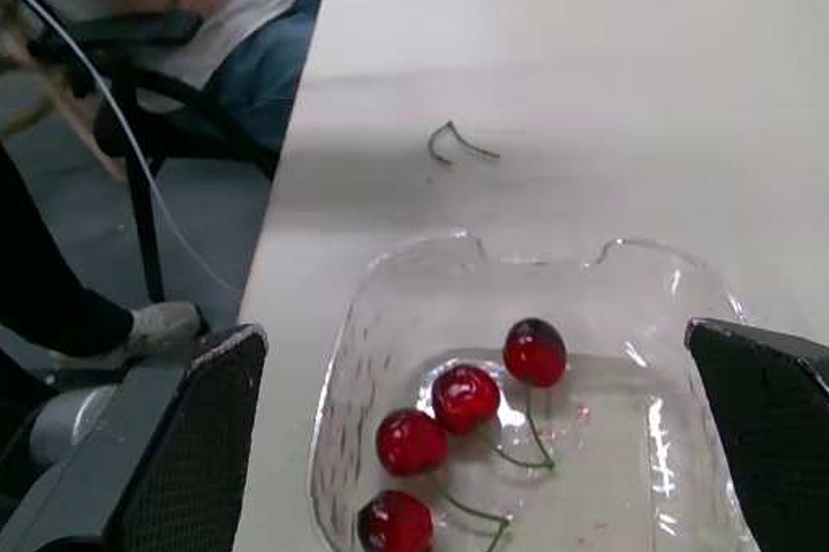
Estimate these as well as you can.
If you subtract the horizontal image position of the dark red cherry at x=410, y=439 from that of the round red cherry at x=536, y=350, measured from the left edge, is the result positive?
Yes
From the camera's view, which way should the dark red cherry at x=410, y=439 not be slid if it is meant to get closer to the round red cherry at x=536, y=350 sideways: left or right?
Left
A curtain is raised over the photo from its bottom edge. Which of the round red cherry at x=536, y=350 or the dark red cherry at x=410, y=439 gets covered first?
The dark red cherry
